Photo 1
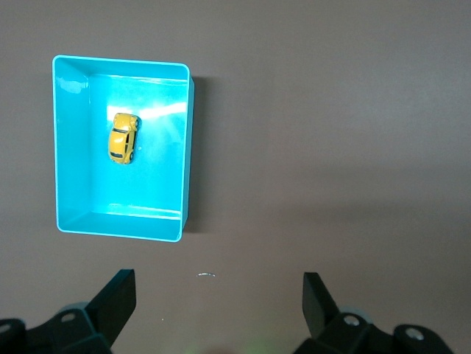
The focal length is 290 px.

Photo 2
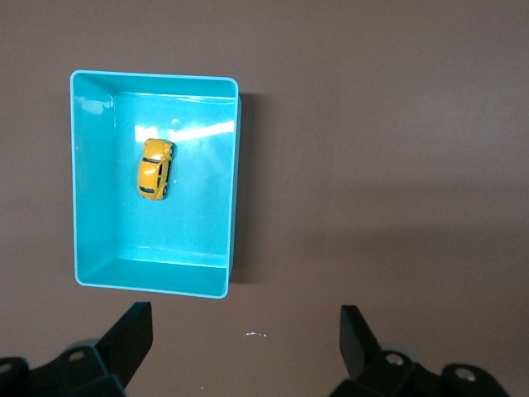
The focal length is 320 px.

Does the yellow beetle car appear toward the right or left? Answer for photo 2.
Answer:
Left
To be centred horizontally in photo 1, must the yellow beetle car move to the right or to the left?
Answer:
Right
